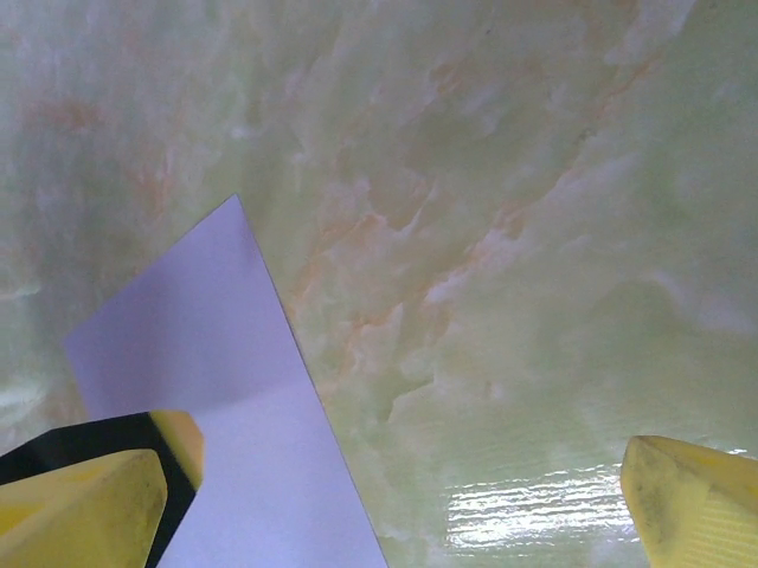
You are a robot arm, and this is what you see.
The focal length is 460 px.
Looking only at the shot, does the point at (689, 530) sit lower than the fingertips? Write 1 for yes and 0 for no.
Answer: 1
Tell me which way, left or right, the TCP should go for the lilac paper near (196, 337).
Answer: left
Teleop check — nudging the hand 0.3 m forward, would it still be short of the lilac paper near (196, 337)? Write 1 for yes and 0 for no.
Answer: 0
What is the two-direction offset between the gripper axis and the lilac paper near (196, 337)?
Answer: left by 0.093 m, down by 0.046 m
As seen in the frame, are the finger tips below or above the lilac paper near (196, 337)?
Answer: below
